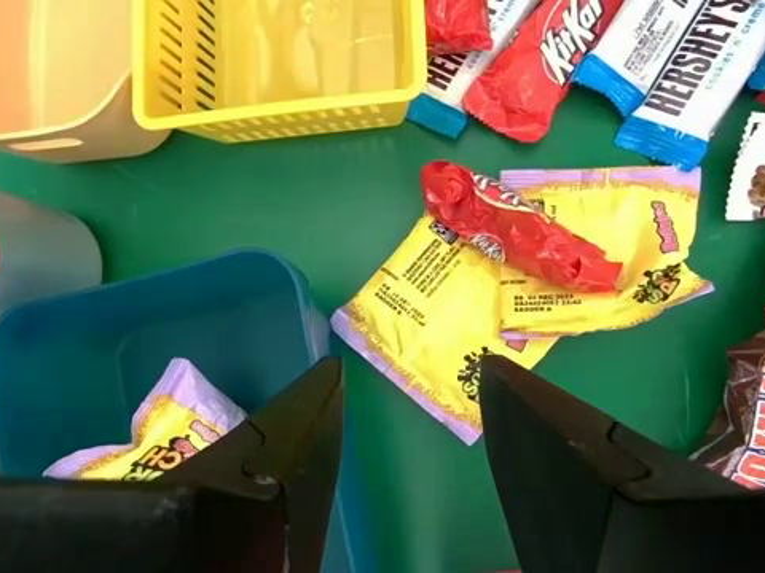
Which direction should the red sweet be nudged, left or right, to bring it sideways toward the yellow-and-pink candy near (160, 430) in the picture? left
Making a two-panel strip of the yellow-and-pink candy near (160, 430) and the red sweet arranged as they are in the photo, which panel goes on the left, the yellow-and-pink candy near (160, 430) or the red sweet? the yellow-and-pink candy
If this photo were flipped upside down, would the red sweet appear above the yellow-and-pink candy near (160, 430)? no
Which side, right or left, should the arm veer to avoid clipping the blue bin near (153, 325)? right
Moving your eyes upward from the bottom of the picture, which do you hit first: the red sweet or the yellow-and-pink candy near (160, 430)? the yellow-and-pink candy
